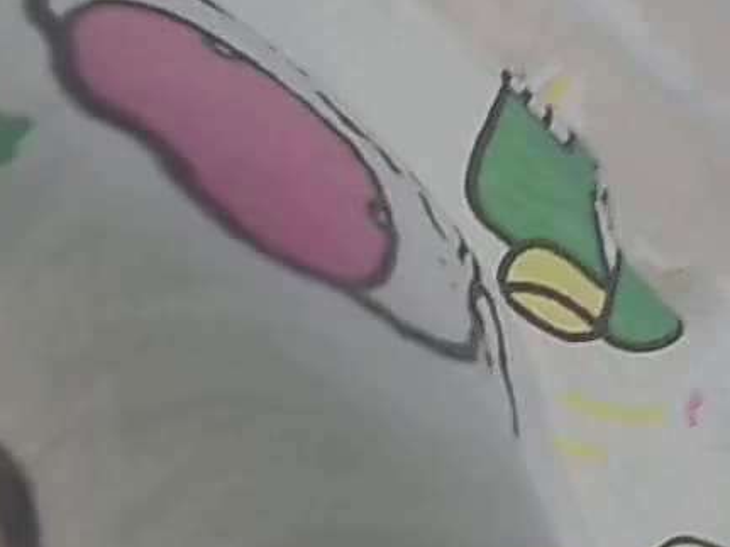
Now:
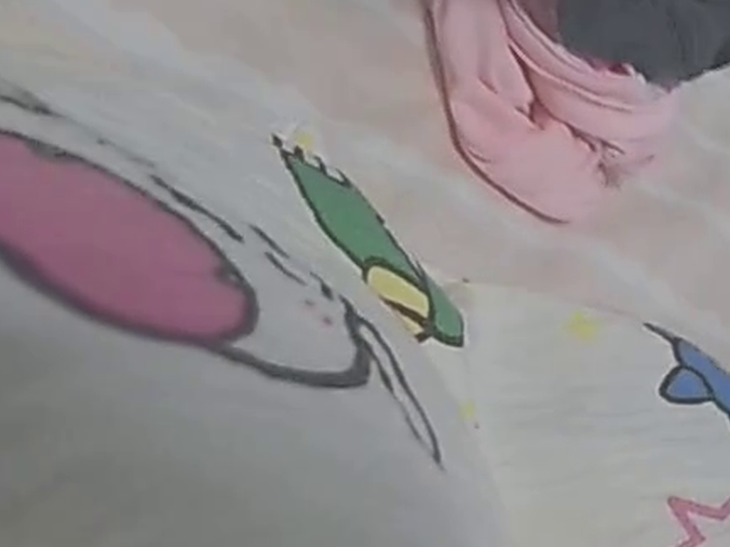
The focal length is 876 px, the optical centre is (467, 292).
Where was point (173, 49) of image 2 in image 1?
out of view
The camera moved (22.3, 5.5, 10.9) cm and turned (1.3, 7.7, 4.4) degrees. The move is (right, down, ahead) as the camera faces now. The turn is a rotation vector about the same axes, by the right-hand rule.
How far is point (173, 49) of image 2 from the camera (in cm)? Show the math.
Same point in image 1: out of view, so can't triangulate
Depth ≈ 26.4 cm
